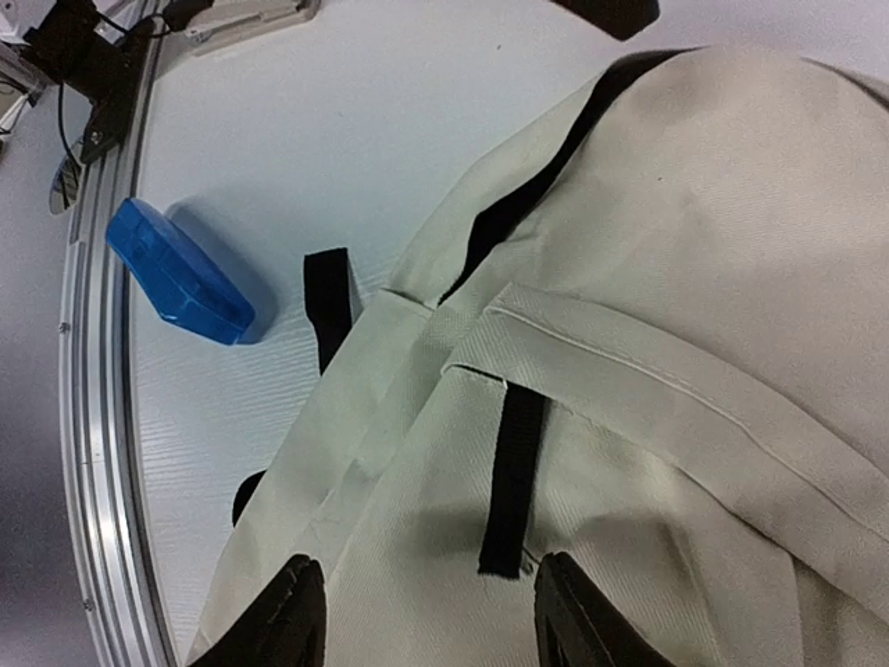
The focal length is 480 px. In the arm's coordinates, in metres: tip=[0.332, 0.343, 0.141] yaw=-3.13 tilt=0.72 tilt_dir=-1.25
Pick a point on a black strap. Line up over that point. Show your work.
Black strap: at (513, 480)
Spot straight below the gripper: (479, 536)
Offset right in the image ≈ 0.010 m
Offset up in the image ≈ 0.017 m
Image right, in the arm's axes = (cos(yaw), sin(yaw)) = (cos(-3.13), sin(-3.13)) = (-1.000, -0.012)
Image up, in the arm's axes = (-sin(yaw), cos(yaw)) = (0.012, -1.000)
Move = offset right * image right + offset up * image up = 0.010 * (-1.000, -0.012) + 0.017 * (0.012, -1.000) = (-0.010, -0.017) m
Goal = tip + move = (0.332, 0.343) + (-0.010, -0.017) = (0.322, 0.326) m
Distance to move = sqrt((-0.010)^2 + (-0.017)^2) = 0.01972 m
Lined up before the move (within 0.02 m)? 0.01972 < 0.02, so yes
